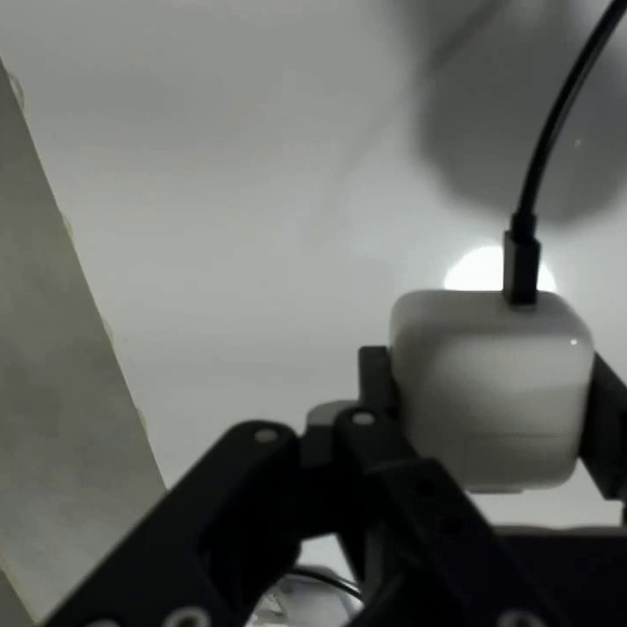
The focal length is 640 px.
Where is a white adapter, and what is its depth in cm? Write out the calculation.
Location: (496, 365)
Edge pixels: (487, 493), (493, 291)
Apparent size = sqrt((493 - 487)^2 + (493 - 291)^2) = 202 px
Real size ≈ 4.7 cm
Depth = focal length * real size / apparent size = 640 * 4.7 / 202 = 14.9 cm
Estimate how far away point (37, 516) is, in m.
1.799
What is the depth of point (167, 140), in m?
0.227
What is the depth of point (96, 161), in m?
0.241
